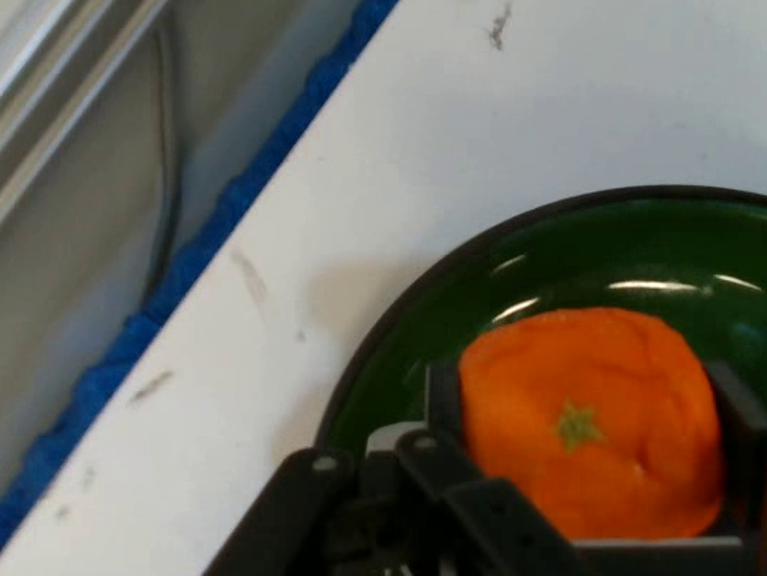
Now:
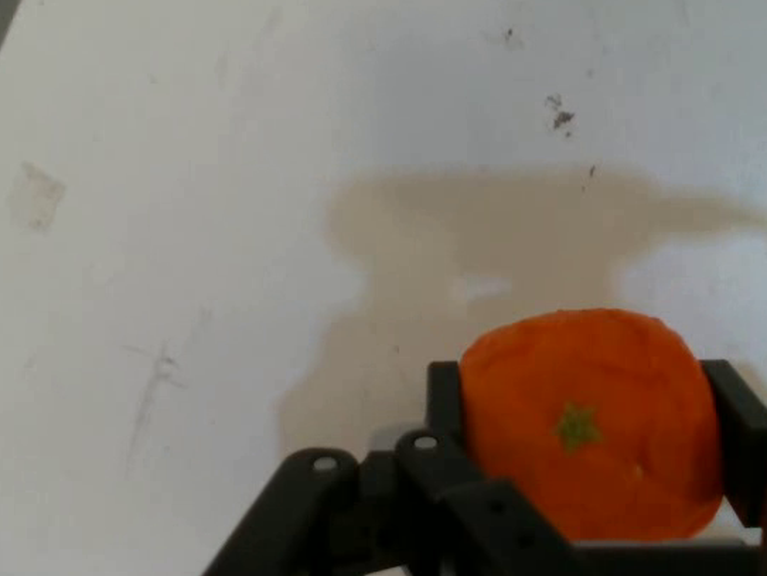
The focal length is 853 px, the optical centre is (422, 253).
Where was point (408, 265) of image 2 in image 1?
out of view
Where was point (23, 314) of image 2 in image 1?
out of view
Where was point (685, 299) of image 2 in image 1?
out of view
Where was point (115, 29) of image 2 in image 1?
out of view
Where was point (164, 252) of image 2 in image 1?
out of view
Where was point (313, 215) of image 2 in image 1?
out of view
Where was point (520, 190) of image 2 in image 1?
out of view
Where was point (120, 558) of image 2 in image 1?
out of view
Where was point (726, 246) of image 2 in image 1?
out of view
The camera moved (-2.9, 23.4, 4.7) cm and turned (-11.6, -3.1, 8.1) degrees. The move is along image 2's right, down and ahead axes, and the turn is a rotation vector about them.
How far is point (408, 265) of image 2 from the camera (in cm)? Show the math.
Match in image 1: out of view, so can't triangulate
Depth ≈ 25.6 cm
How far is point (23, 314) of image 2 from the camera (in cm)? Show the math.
Match in image 1: out of view, so can't triangulate
Depth ≈ 28.6 cm
